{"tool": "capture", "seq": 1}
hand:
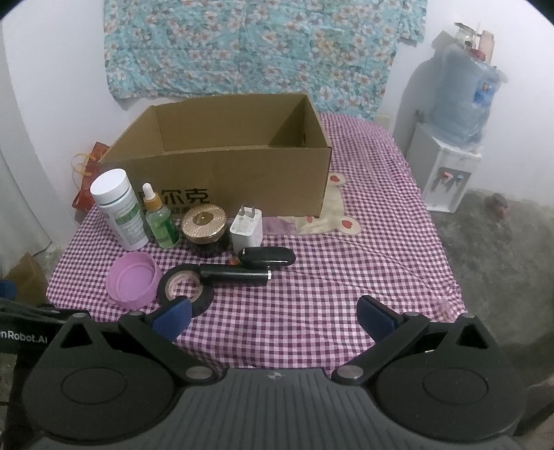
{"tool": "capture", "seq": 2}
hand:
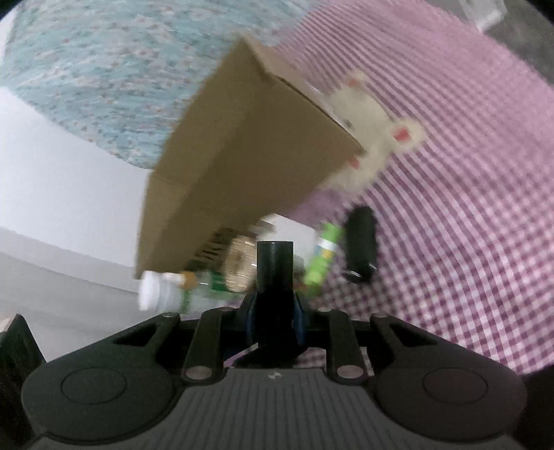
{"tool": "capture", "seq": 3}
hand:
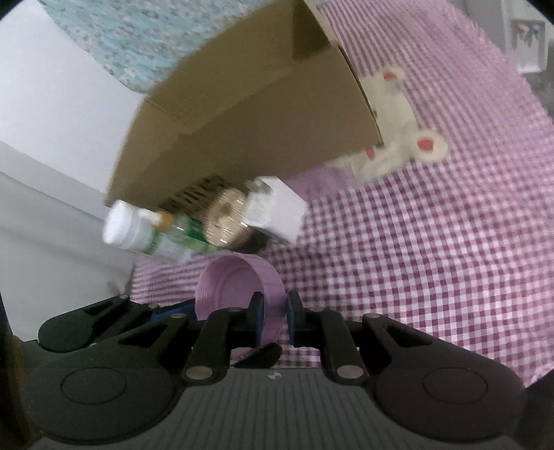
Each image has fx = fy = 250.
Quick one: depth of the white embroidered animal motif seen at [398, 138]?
About 20.4 centimeters.
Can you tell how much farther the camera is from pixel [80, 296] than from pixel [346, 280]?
About 70.1 centimeters.
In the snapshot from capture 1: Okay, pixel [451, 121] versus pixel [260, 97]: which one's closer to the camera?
Pixel [260, 97].
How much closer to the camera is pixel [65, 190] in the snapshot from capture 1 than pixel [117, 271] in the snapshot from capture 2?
15.8 centimeters.
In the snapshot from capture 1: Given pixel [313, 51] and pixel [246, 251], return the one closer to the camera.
Pixel [246, 251].
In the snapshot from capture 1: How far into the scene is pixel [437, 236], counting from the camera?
About 34.0 centimeters.
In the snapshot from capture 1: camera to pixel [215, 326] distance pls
About 25.7 centimeters.
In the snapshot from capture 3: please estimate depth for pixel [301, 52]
About 29.5 centimeters.
